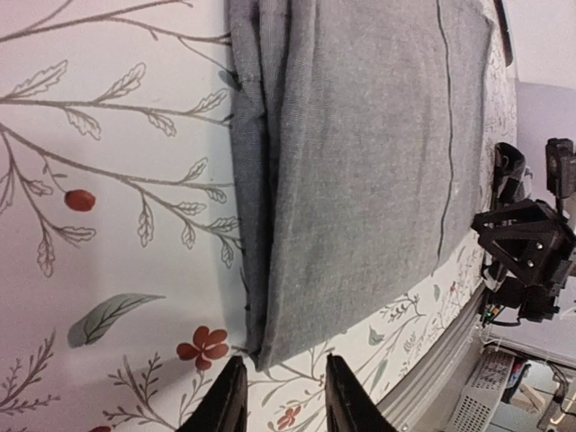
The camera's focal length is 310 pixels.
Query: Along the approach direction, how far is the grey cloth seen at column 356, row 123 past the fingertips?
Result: 5.8cm
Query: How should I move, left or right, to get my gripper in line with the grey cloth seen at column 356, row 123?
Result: right
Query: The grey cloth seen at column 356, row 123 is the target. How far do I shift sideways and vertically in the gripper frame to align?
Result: right: 2.8cm and up: 6.9cm
